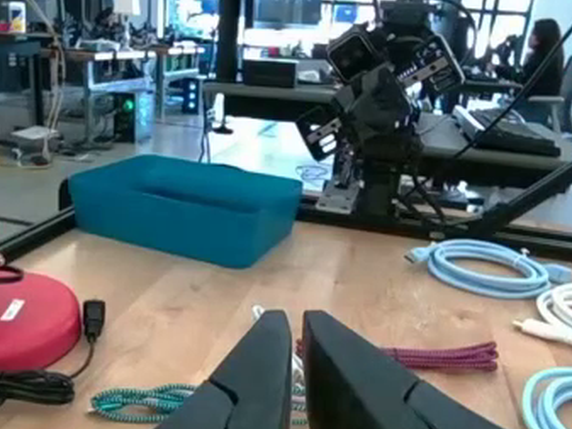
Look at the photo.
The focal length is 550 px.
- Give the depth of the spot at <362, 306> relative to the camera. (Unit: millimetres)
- 554 mm
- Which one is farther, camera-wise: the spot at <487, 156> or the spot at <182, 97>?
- The spot at <182, 97>
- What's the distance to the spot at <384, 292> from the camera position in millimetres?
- 591 mm
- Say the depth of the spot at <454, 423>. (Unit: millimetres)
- 64 mm
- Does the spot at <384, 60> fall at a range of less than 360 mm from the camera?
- No
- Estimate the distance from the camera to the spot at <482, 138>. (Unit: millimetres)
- 1099 mm
